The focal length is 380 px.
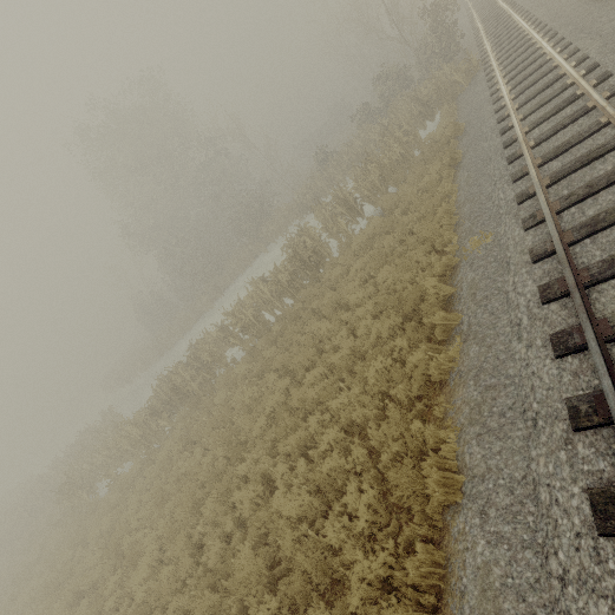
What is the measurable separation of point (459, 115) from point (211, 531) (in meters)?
17.4

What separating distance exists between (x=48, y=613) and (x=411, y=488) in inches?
577

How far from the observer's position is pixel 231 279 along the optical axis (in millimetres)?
34228

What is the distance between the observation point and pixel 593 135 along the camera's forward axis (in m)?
7.28

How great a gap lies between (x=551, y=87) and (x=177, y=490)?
16.3 metres

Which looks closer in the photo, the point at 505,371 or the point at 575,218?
the point at 505,371

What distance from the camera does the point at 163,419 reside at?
55.1 feet

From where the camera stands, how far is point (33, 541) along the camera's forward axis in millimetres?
23013

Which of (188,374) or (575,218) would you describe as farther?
(188,374)

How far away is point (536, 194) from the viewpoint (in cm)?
737

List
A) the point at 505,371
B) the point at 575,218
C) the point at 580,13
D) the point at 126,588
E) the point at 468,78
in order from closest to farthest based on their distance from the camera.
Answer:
the point at 505,371 < the point at 575,218 < the point at 126,588 < the point at 580,13 < the point at 468,78

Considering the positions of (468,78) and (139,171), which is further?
(139,171)

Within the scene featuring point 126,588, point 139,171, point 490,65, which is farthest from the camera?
point 139,171

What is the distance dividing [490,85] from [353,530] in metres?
15.8

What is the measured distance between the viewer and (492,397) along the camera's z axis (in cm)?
529

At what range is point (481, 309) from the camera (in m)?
6.67

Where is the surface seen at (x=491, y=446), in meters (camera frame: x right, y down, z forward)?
(2.37, 1.79, 4.82)

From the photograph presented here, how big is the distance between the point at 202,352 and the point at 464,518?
613 inches

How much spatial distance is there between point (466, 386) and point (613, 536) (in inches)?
106

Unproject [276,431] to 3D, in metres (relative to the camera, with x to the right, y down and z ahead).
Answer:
(-0.73, 2.97, 9.16)
